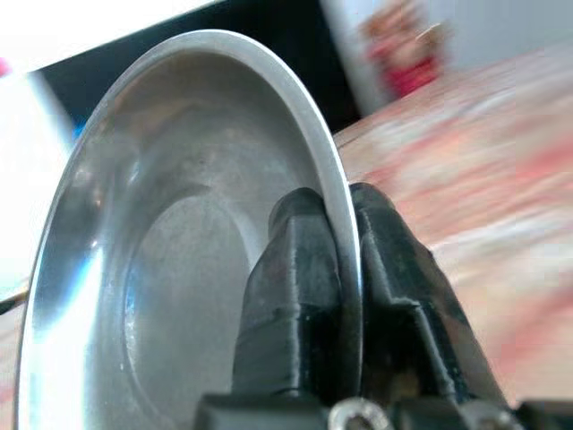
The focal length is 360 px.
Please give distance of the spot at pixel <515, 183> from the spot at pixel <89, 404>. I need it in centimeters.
39.6 centimeters
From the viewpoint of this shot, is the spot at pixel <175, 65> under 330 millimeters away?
Yes
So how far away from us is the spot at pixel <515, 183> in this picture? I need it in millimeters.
359 millimeters
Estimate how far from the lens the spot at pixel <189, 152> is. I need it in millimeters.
157 millimeters
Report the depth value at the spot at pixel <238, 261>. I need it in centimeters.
12.7 centimeters
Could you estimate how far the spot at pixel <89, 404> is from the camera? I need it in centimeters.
16.6 centimeters
